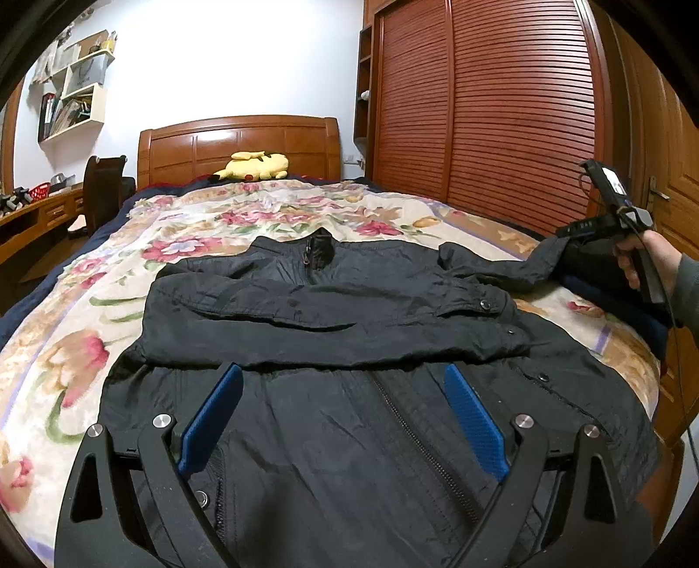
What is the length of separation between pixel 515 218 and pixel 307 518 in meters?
0.987

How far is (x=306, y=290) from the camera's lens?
36.5 centimetres

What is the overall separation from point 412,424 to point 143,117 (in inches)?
82.13

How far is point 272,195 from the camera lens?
1227 millimetres

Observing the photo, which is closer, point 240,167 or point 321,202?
point 321,202

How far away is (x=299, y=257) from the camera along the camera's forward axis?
0.471m

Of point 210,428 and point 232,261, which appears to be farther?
point 232,261

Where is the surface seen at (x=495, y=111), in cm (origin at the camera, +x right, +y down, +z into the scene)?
(56.7, -67.0, 70.2)

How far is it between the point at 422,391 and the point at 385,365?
0.045 metres

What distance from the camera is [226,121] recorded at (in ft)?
4.541

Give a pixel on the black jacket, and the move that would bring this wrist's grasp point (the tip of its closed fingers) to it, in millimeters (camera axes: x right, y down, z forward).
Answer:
(349, 332), offset (9, 6, 155)

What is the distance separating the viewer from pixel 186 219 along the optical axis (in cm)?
81.1

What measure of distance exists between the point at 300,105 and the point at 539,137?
1575 millimetres

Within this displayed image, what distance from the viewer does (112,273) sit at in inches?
16.20

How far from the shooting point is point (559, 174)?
564 millimetres

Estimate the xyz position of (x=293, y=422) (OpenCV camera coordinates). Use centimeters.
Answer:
(-3.5, 9.2, 17.8)

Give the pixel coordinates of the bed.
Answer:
(86, 314)

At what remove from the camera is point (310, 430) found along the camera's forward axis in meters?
0.172
